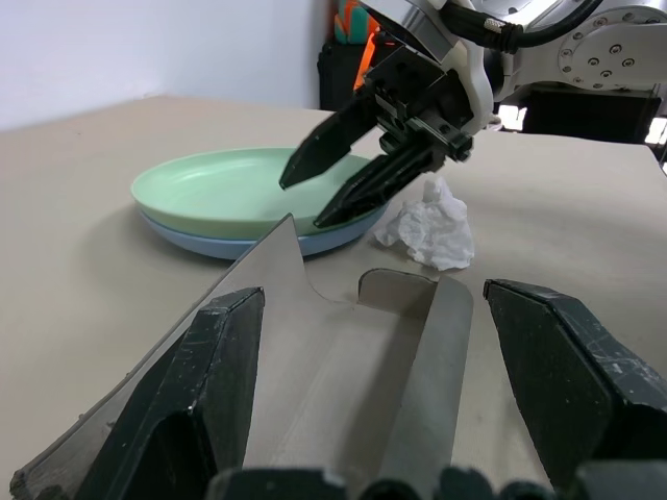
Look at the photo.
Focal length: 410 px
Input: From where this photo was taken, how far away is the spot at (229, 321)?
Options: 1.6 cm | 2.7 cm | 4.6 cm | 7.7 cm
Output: 7.7 cm
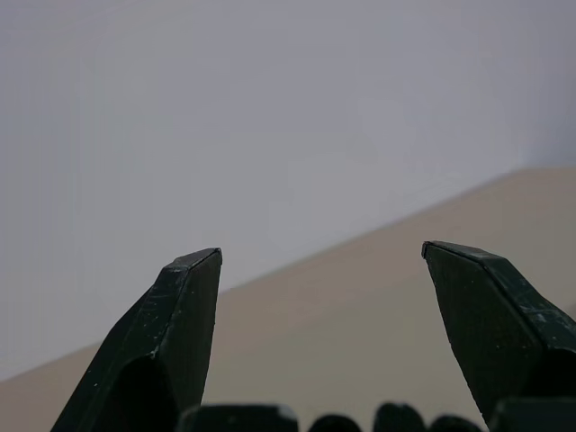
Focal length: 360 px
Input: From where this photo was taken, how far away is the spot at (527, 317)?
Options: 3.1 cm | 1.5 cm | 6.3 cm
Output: 6.3 cm
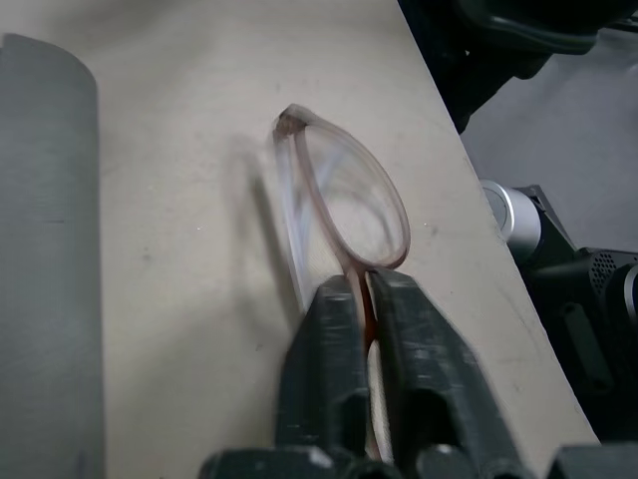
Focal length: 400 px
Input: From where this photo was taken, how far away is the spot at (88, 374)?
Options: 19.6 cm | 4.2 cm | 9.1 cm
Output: 9.1 cm
